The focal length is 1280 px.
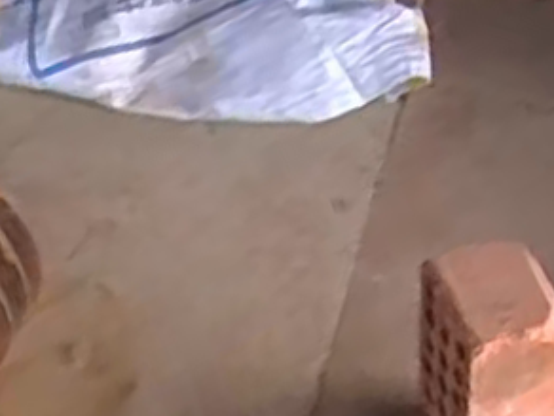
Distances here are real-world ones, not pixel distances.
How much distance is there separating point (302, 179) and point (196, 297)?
20.2 cm

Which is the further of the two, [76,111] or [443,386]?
[76,111]

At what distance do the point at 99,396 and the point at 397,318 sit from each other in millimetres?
281

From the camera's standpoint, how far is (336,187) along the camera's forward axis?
1373 millimetres

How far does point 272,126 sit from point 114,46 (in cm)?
19.8

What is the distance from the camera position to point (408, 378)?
1.136 meters

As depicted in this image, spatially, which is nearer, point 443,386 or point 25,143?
point 443,386

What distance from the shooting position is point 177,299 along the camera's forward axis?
1.277 meters

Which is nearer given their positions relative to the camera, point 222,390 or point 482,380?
point 482,380

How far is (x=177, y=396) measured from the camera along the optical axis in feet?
3.859

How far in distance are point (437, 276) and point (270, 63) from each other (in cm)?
48.0

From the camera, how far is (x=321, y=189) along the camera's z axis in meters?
1.377

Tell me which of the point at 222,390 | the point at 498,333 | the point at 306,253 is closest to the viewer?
the point at 498,333

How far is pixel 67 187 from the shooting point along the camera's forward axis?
4.475 feet

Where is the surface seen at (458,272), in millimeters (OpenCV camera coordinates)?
(136, 48, 959)

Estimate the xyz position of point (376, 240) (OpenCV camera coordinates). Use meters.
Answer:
(0.099, 0.032, 1.266)

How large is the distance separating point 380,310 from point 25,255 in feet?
1.630

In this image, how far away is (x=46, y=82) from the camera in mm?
1448

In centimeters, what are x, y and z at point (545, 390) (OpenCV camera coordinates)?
(20.7, 14.0, 98.7)

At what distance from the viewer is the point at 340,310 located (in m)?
1.224

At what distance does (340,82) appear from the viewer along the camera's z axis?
1.370 metres

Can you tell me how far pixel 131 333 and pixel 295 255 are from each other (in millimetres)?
182

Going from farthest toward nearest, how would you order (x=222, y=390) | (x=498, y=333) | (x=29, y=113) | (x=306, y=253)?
(x=29, y=113), (x=306, y=253), (x=222, y=390), (x=498, y=333)
